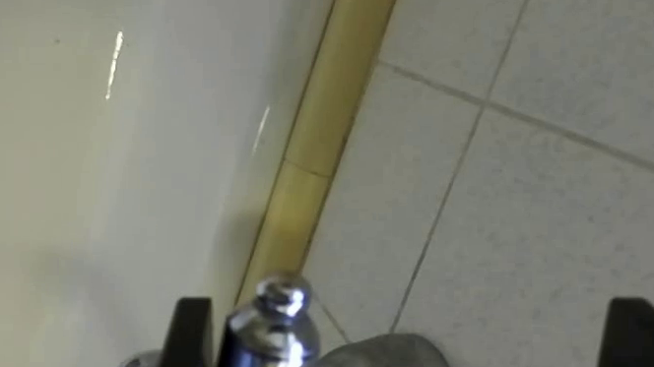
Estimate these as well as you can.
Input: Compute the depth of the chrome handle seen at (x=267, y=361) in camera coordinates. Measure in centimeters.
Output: Roughly 14.0 cm from the viewpoint.
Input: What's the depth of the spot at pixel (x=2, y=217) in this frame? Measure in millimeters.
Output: Around 465 mm.
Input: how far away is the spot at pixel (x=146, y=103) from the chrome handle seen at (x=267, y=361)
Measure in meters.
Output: Somewhere around 0.346 m.
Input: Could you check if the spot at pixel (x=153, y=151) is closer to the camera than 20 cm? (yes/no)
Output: No
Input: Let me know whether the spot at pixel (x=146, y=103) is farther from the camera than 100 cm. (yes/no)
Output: No
